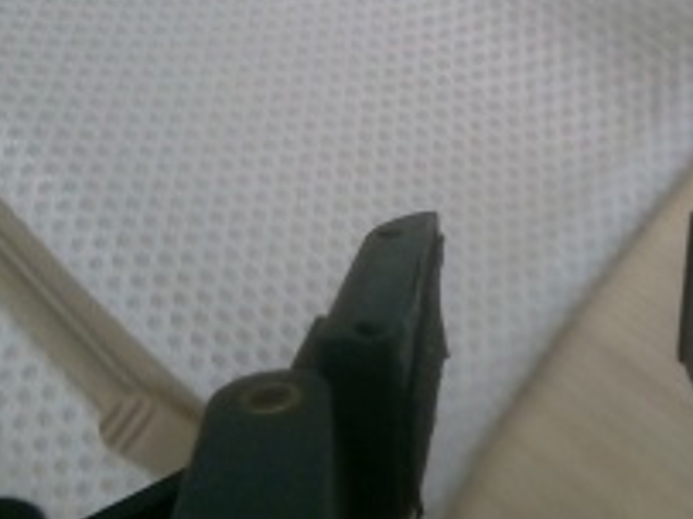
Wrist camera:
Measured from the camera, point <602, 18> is 15.7 cm away.
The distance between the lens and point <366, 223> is 16.0 cm.
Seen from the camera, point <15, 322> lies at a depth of 14.3 cm.
